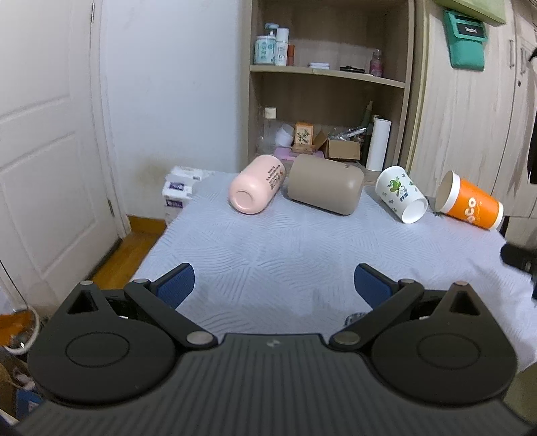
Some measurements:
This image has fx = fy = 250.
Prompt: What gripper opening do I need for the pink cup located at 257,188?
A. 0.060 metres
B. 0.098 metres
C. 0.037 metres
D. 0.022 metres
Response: A. 0.060 metres

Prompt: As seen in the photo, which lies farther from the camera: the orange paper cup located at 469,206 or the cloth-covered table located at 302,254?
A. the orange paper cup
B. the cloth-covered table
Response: A. the orange paper cup

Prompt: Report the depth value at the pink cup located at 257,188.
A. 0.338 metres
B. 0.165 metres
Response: A. 0.338 metres

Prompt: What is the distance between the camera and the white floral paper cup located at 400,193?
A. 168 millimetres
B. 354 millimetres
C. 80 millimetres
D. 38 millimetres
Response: B. 354 millimetres

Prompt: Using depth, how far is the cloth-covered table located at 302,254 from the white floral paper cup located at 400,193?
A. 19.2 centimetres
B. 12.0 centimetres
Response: A. 19.2 centimetres

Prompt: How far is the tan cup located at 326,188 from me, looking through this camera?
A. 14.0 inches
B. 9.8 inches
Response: A. 14.0 inches

